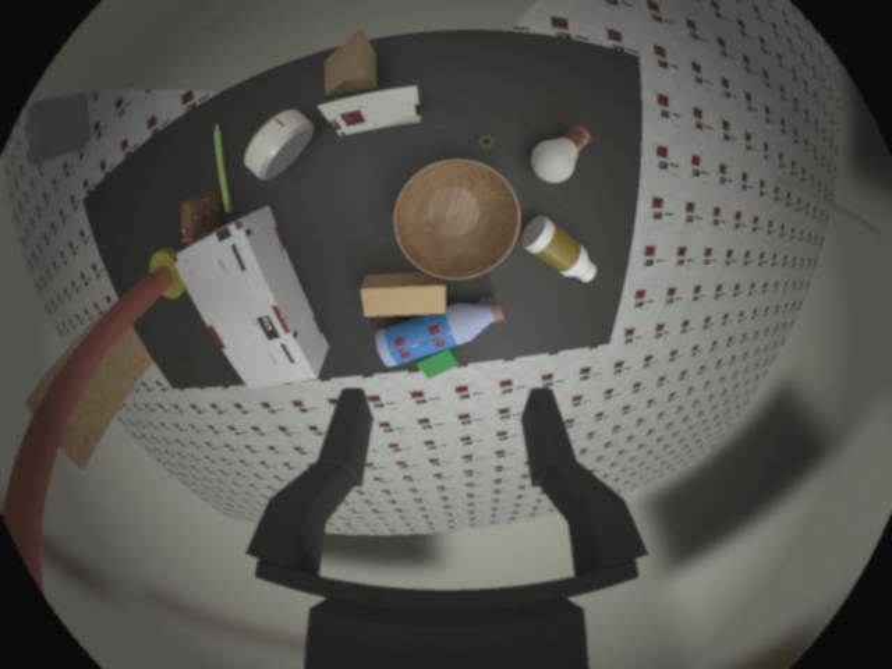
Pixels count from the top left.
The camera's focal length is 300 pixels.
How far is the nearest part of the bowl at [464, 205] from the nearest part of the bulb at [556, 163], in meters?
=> 0.045
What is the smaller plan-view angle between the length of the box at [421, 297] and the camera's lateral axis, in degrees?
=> 0
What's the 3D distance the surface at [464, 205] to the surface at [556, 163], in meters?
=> 0.128
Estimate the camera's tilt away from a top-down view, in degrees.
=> 36
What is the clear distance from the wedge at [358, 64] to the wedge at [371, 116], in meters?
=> 0.021
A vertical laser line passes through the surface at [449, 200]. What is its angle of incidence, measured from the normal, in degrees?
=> 0
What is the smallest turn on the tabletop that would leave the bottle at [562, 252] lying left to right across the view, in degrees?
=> 31
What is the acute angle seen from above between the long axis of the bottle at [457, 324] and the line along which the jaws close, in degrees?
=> 20
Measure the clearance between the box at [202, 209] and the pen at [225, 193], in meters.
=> 0.008
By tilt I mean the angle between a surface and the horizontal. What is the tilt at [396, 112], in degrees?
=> 66
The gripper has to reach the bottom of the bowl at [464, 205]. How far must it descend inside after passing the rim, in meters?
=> 0.055
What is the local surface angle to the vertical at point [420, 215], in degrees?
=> 54
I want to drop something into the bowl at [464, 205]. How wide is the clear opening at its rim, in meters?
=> 0.139
